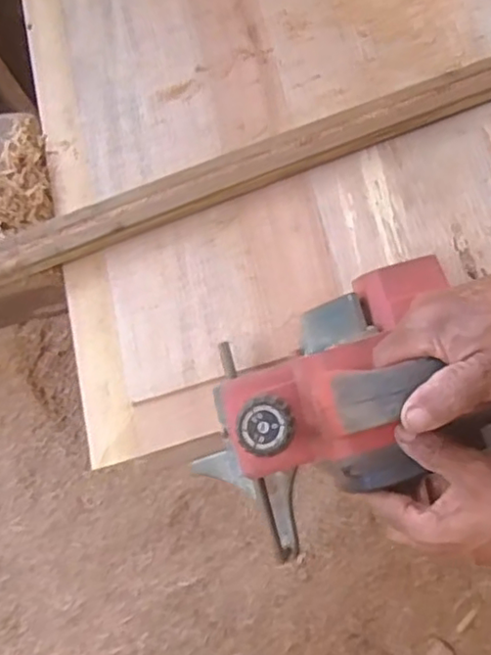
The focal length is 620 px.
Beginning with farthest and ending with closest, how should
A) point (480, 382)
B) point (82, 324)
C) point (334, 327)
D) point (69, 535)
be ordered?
point (69, 535) → point (82, 324) → point (334, 327) → point (480, 382)

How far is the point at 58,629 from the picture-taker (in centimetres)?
131.8

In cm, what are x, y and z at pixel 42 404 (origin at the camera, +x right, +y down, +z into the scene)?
(-37.7, 13.5, 133.4)

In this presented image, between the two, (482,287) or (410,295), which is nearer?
(482,287)

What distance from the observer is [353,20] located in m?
0.580

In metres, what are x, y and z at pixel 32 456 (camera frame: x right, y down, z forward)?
(-0.396, 0.235, 1.360)

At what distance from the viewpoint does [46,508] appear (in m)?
1.355

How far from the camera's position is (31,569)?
53.11 inches

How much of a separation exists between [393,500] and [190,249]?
10.78 inches

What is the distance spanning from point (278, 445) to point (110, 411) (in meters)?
0.180

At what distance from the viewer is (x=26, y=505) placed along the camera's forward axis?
1.360 m

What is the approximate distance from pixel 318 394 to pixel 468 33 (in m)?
0.387

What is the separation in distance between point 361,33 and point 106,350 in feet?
1.272

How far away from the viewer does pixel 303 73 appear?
0.582m

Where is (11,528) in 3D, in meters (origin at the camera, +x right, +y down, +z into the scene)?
(-0.427, 0.364, 1.363)

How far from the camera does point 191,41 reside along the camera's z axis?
0.606 metres

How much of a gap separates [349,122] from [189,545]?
0.957 m

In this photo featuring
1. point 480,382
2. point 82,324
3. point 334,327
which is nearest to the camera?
point 480,382

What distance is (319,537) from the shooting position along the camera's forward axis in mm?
1205

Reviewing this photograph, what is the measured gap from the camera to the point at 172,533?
4.221ft

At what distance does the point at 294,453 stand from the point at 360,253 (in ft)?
0.593

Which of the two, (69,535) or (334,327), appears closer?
(334,327)

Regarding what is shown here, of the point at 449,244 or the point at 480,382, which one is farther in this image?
the point at 449,244
